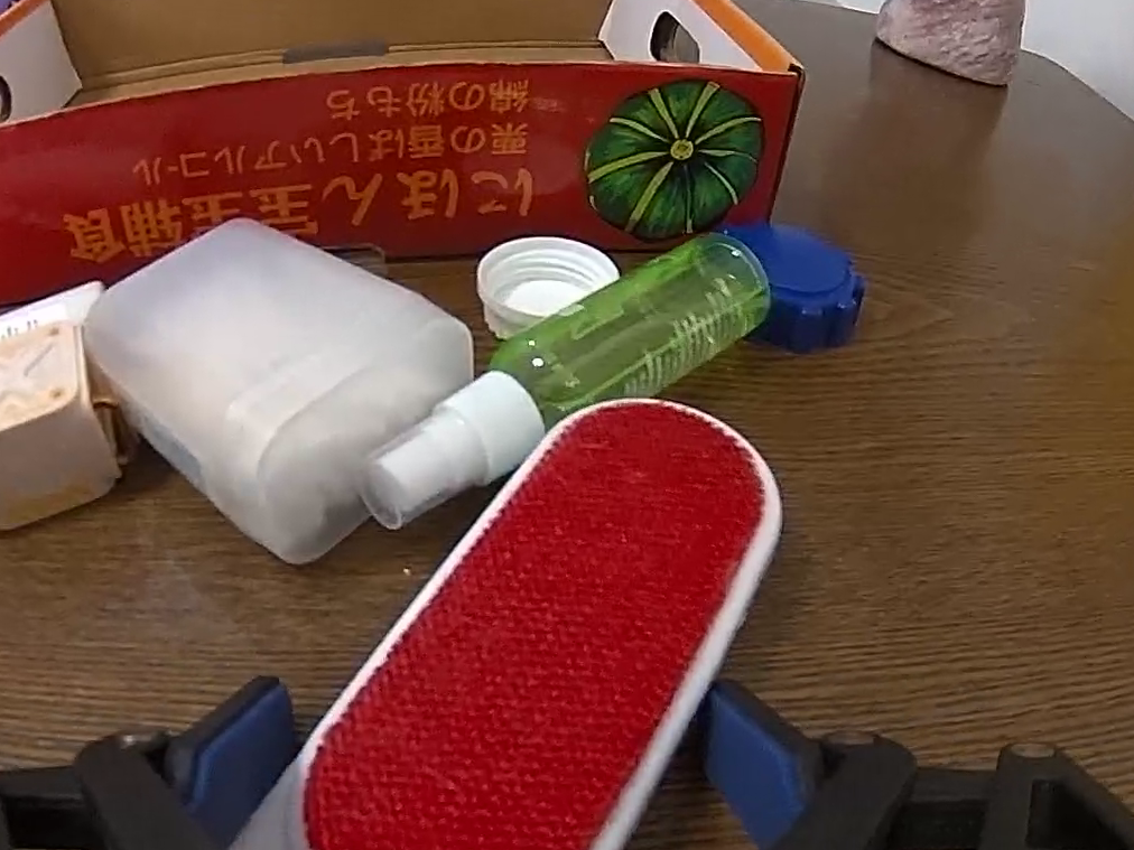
[request] After rotating the frame by 180°, which direction from the white cap at [479, 435], left or right, would you look to find the blue lid?
Options: right | left
[reply] left
[request] If the white cap at [479, 435] is pushed straight away from the green bottle at [665, 318], which way does the white cap at [479, 435] slide in the image, right or left?
Options: right | left
[reply] left
[request] Of two statements, 'the blue lid is left of the centre' and 'the blue lid is right of the centre', which is false, the first or the second?
Options: the first | the second
[reply] the first
